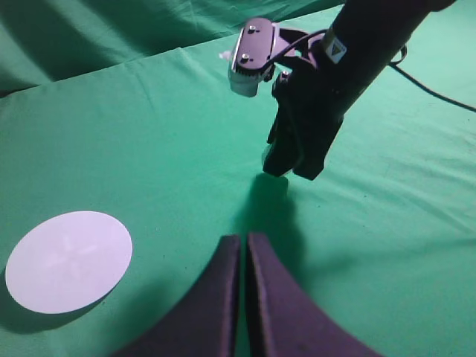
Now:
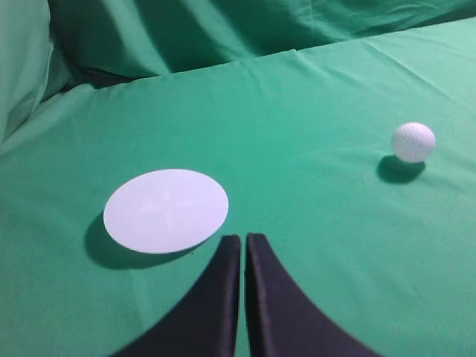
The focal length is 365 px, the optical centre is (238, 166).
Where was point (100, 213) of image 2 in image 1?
[0, 272]
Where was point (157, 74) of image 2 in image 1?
[35, 85]
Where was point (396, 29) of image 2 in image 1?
[272, 20]
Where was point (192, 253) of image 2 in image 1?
[102, 304]
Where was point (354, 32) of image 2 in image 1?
[235, 24]
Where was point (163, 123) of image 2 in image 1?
[51, 151]
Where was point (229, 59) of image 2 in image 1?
[114, 61]
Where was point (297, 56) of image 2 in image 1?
[184, 56]
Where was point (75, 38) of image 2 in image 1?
out of view
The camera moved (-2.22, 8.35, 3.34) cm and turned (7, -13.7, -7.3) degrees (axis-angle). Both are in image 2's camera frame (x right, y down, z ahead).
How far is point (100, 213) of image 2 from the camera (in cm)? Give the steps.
Match in image 1: (0, 272)
Lens distortion: small
With the camera's turn undone = (0, 272) rotated by (-7, 13.7, 7.3) degrees = (91, 283)
Disparity in y = 283 - 213 = 70 px
Pixels from centre = 283 - 166 = 117 px
Depth = (focal length * move down - pixels from centre * move ahead) / disparity = (365 * 8.35 - 117 * 3.34) / 70 = (3047.75 - 390.78) / 70 = 2656.97 / 70 = 38.0 cm
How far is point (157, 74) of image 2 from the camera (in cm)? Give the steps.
Match in image 1: (35, 85)
Lens distortion: small
With the camera's turn undone = (35, 85) rotated by (-7, 13.7, 7.3) degrees = (148, 119)
Disparity in y = 119 - 74 = 45 px
Pixels from centre = 119 - 166 = -47 px
Depth = (focal length * move down - pixels from centre * move ahead) / disparity = (365 * 8.35 - (-47) * 3.34) / 45 = (3047.75 - (-156.98)) / 45 = 3204.73 / 45 = 71.2 cm
